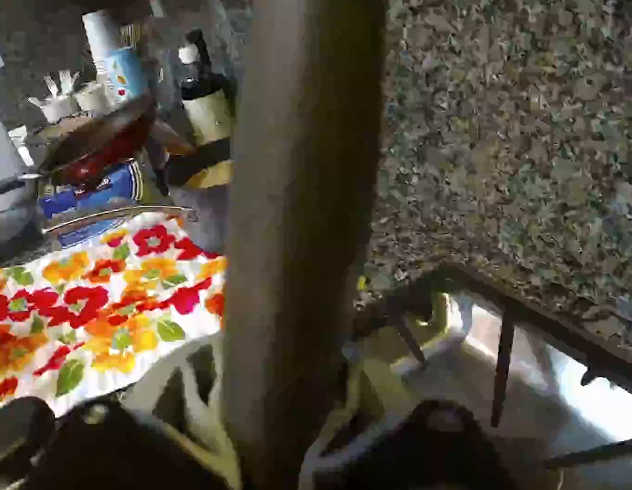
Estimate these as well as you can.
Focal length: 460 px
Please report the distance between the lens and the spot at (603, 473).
10 in
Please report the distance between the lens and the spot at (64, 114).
45 in
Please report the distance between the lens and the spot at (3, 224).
26 in
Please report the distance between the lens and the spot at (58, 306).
20 in
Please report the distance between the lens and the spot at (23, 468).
7 in
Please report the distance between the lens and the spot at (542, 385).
12 in
